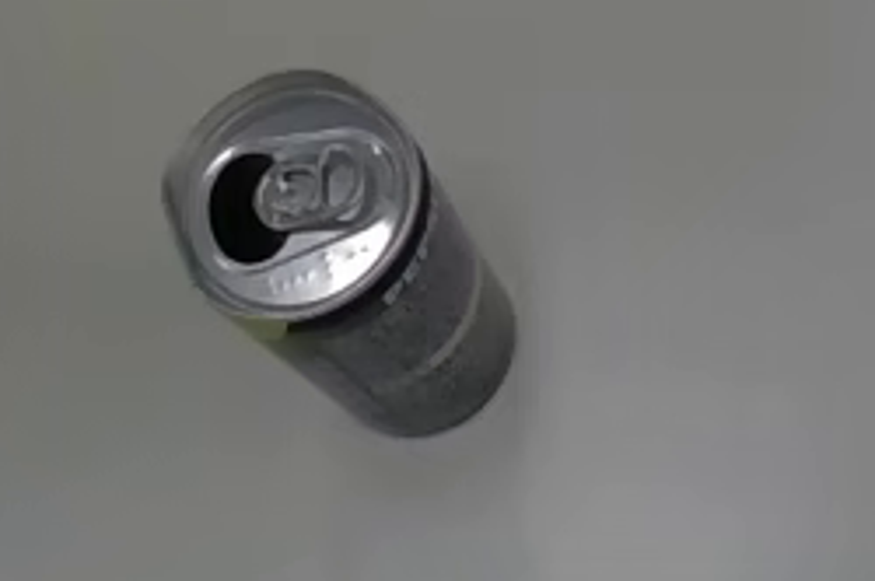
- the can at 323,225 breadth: 1.8 in.
